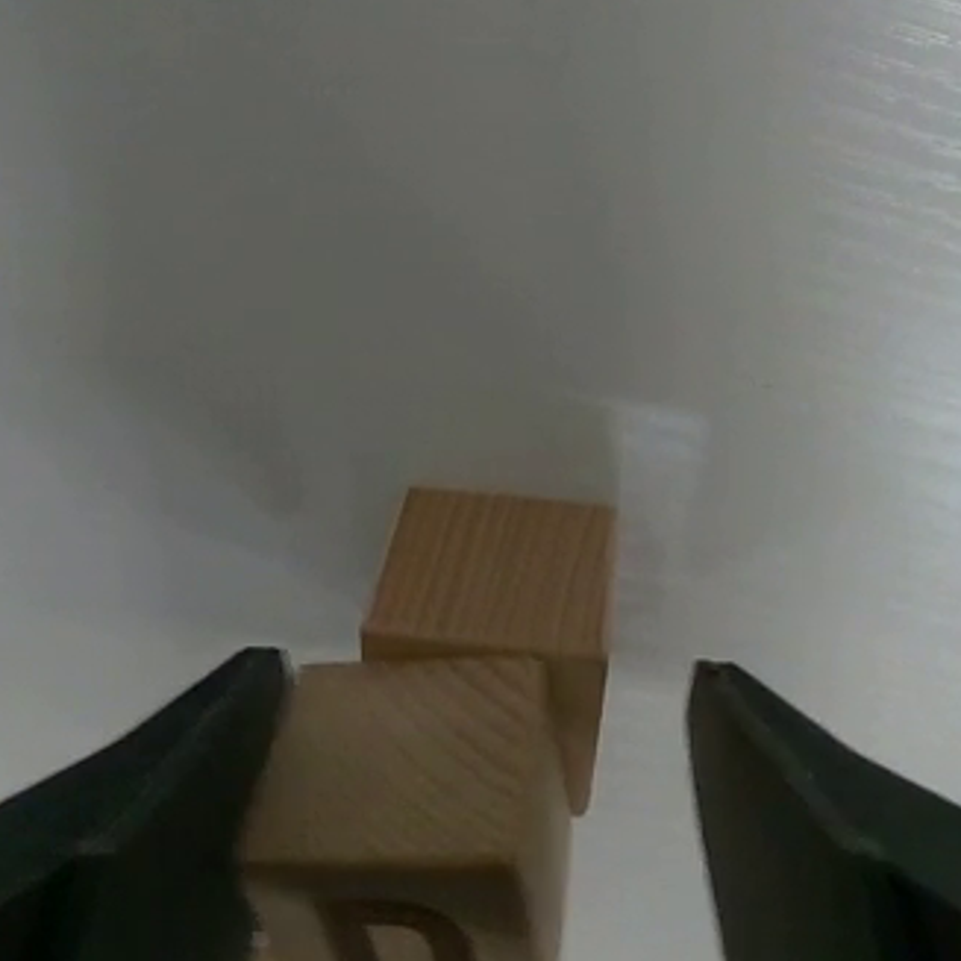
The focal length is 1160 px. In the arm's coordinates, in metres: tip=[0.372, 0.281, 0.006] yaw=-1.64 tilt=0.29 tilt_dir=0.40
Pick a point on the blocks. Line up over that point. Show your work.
Blocks: at (486, 580)
Spot straight below the gripper: (478, 678)
Error right in the picture ≈ 0.000 m
Error up in the picture ≈ 0.013 m
Picture right, in the arm's axes = (cos(yaw), sin(yaw)) = (cos(-1.64), sin(-1.64)) = (-0.069, -0.998)
Picture up, in the arm's axes = (-sin(yaw), cos(yaw)) = (0.998, -0.069)
Move = error right × picture right + error up × picture up = 0.000 × (-0.069, -0.998) + 0.013 × (0.998, -0.069) = (0.013, -0.001) m
Goal = tip + move = (0.372, 0.281) + (0.013, -0.001) = (0.385, 0.280) m
Distance to move = √(0.013² + (-0.001)²) = 0.013 m
Lined up already (within 0.02 m)? 0.013 < 0.02, so yes
